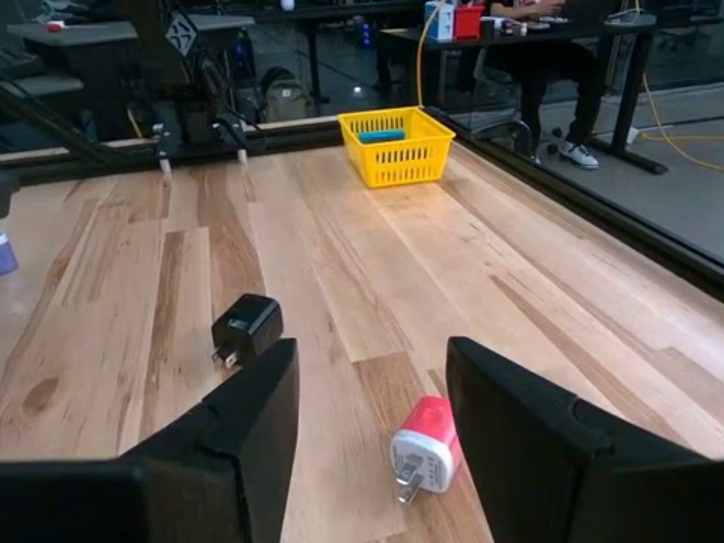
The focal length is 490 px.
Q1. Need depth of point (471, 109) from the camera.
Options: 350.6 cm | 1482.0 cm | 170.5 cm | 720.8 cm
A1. 350.6 cm

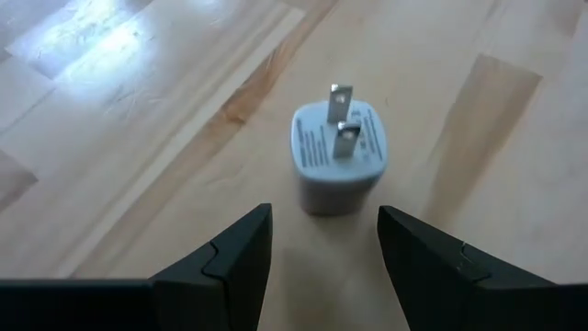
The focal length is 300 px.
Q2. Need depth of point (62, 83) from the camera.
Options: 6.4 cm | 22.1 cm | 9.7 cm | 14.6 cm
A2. 14.6 cm

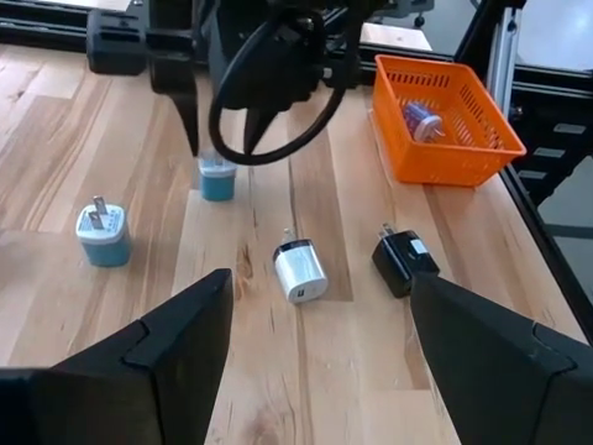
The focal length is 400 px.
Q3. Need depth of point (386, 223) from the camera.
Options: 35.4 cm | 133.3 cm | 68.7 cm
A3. 35.4 cm

